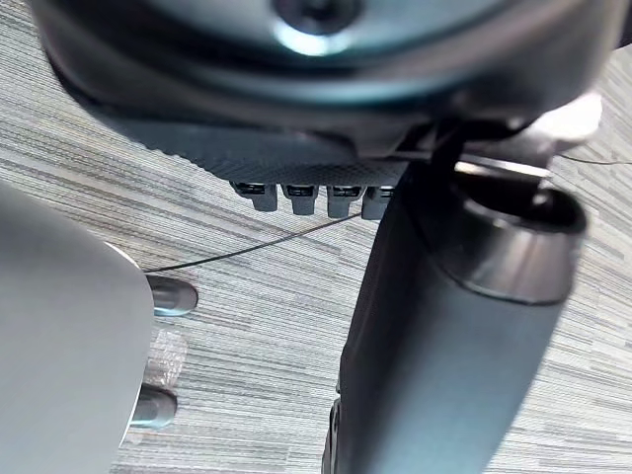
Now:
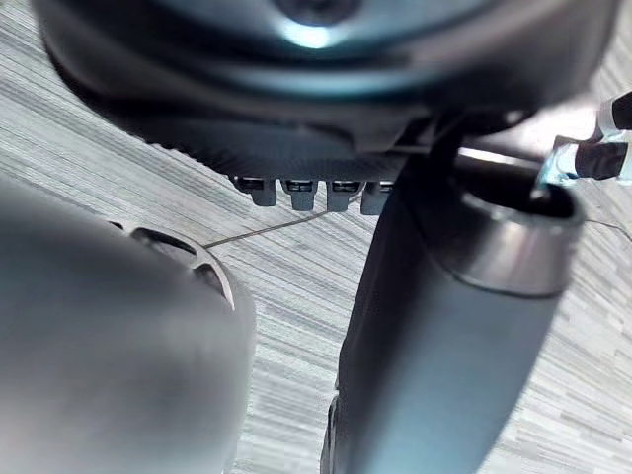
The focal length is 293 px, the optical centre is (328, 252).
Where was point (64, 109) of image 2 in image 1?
hidden
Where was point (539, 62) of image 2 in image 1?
on the gripper
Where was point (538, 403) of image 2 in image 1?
[604, 334]
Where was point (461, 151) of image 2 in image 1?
moved
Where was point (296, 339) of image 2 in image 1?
hidden
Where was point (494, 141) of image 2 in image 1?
moved
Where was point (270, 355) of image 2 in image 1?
hidden
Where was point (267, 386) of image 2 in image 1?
hidden
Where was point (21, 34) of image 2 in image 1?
hidden
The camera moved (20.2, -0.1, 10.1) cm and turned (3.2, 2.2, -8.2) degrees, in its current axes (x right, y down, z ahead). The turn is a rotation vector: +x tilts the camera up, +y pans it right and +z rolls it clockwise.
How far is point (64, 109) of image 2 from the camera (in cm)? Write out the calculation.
Match in image 1: hidden, so can't triangulate
Depth ~ 47.0 cm
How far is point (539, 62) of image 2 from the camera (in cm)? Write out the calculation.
Match in image 1: it moves with the camera, so can't triangulate
Depth ~ 4.2 cm
